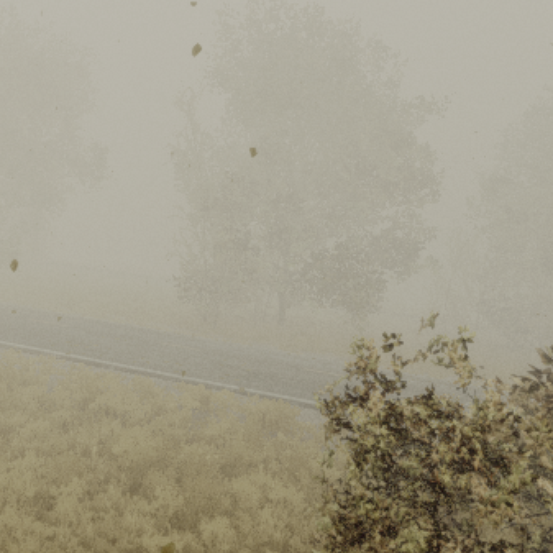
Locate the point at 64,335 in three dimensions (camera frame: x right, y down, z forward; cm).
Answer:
(-696, 191, 1656)

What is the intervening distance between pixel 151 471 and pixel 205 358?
8.80 meters

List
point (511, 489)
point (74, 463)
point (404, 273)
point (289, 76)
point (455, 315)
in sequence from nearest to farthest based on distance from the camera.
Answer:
point (511, 489) < point (74, 463) < point (289, 76) < point (404, 273) < point (455, 315)

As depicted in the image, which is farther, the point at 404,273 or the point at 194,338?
the point at 404,273

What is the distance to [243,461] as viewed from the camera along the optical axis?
354 inches

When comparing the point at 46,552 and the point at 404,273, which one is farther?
the point at 404,273

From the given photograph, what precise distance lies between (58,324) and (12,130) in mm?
16865

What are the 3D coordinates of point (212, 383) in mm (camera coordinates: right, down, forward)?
(-1788, 2797, 14136)

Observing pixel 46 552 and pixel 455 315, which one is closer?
pixel 46 552

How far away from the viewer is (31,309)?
21209 millimetres

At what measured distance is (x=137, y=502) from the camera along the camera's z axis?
722cm

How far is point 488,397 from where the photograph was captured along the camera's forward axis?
4677 millimetres

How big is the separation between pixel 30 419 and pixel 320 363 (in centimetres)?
1160

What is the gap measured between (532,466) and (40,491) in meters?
6.01

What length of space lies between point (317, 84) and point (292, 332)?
11.9m

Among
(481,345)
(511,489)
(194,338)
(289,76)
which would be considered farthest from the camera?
(481,345)

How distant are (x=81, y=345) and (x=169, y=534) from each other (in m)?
10.2

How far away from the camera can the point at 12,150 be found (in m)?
29.9

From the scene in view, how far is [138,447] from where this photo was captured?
26.8ft

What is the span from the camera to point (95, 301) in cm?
2553

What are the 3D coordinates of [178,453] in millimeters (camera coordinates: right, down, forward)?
(-1641, 2831, 8589)

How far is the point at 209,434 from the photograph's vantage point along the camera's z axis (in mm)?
10064

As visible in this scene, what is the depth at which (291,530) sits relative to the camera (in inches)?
292
